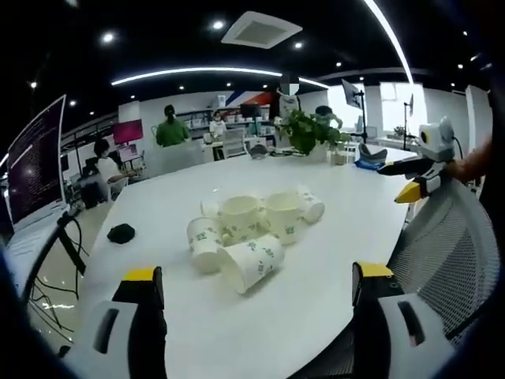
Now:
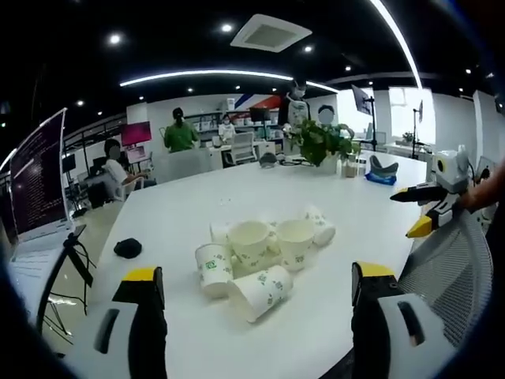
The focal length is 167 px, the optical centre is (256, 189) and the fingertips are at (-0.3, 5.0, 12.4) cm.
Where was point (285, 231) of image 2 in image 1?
[274, 202]
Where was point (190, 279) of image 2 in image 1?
[182, 256]
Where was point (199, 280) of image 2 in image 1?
[190, 254]
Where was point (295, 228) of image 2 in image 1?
[284, 200]
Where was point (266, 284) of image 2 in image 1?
[256, 250]
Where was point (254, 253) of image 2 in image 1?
[244, 226]
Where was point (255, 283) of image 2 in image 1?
[245, 249]
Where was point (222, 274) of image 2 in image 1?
[213, 245]
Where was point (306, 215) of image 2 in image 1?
[295, 193]
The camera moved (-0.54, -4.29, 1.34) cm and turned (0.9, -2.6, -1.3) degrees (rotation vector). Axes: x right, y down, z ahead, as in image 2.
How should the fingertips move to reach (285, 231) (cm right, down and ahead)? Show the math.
In image 1: (274, 202)
Lens distortion: small
Without the rotation = (274, 202) rotated by (-0.9, 2.6, 1.3) degrees = (281, 205)
Disparity in y = 205 - 231 = -26 px
Pixels from centre = 205 - 189 = 16 px
Depth = (focal length * move down - pixels from centre * move ahead) / disparity = (167 * (-4.29) - 16 * 1.34) / (-26) = (-716.43 - 21.44) / (-26) = -737.87 / (-26) = 28.4 cm
Right of the camera ≈ 5.1 cm
Down from the camera ≈ 7.4 cm
From the fingertips = (right, down, depth) - fingertips = (5.1, 7.4, 28.4) - (-0.3, 5.0, 12.4) = (5.4, 2.4, 16.0) cm
Between the fingers? no
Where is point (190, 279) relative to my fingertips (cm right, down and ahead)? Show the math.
In image 1: (182, 256)
Lens distortion: too large to triangulate
Depth ≈ 27.9 cm
Right of the camera ≈ -13.1 cm
Down from the camera ≈ 17.8 cm
From the fingertips = (right, down, depth) - fingertips = (-13.1, 17.8, 27.9) - (-0.3, 5.0, 12.4) = (-12.8, 12.8, 15.5) cm
Between the fingers? no
